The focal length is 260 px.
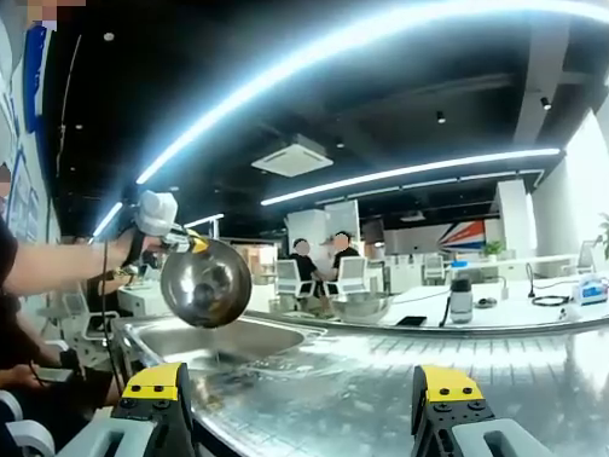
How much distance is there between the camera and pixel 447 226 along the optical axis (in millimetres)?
4873

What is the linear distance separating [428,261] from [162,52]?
5.65m

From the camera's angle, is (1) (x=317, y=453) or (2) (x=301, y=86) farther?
(2) (x=301, y=86)

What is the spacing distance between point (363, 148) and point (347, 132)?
1.686 ft

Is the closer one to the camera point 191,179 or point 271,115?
point 271,115

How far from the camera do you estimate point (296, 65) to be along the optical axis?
1872 millimetres

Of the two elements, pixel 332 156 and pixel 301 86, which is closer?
pixel 301 86

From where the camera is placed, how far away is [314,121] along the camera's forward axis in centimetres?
300.2

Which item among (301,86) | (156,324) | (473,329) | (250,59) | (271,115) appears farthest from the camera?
(271,115)

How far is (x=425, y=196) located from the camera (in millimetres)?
5022

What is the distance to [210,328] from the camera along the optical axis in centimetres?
50.0

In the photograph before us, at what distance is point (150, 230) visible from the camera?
408mm

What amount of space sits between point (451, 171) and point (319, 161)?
2.65 metres

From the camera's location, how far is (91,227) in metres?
4.43

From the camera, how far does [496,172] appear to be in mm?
4108

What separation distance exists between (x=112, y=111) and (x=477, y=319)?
136.60 inches

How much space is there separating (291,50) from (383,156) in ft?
8.14

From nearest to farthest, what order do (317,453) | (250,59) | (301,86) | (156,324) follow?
(317,453) < (156,324) < (250,59) < (301,86)

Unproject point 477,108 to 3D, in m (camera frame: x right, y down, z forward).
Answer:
(2.232, -1.592, 2.494)

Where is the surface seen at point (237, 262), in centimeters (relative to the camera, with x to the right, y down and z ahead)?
(-15.6, 7.9, 57.8)

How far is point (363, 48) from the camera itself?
1873 millimetres

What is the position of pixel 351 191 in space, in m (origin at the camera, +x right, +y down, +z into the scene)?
(0.912, -0.727, 4.950)

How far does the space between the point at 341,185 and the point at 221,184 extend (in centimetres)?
220.0
